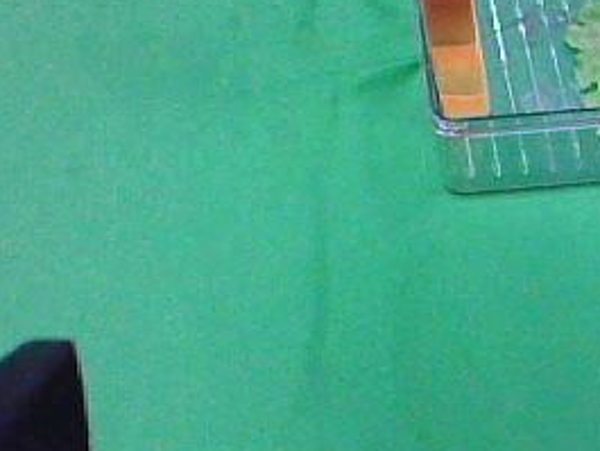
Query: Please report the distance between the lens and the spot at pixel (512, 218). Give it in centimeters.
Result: 43.3 cm
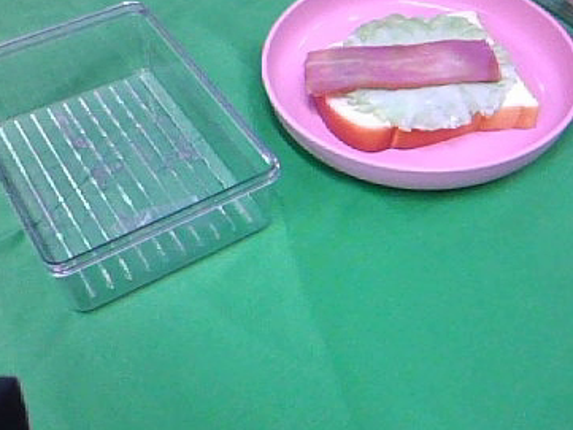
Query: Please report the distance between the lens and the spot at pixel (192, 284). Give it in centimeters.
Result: 43.9 cm
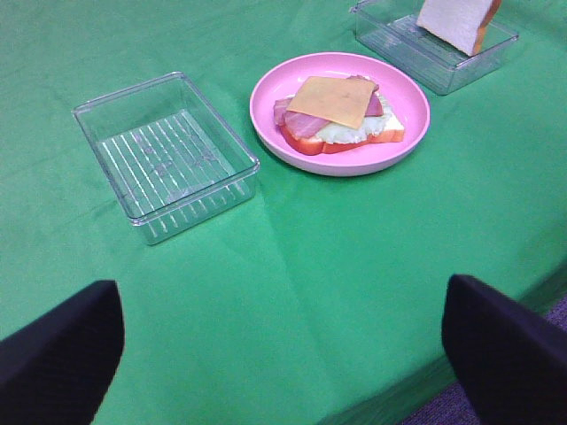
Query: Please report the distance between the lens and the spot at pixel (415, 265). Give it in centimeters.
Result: 41.1 cm
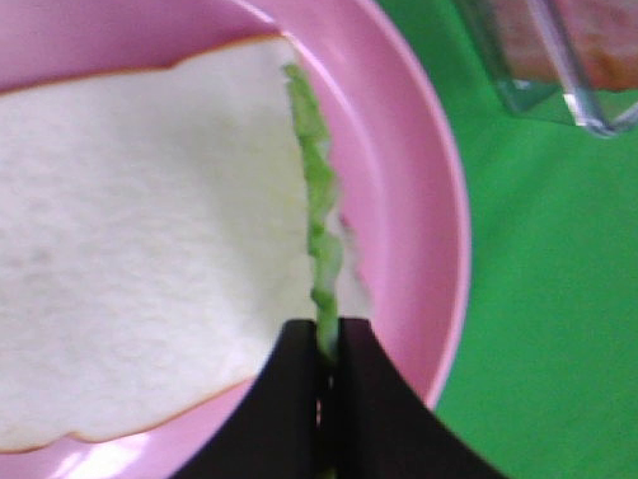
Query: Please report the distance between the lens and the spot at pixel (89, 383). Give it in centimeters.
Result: 17.7 cm
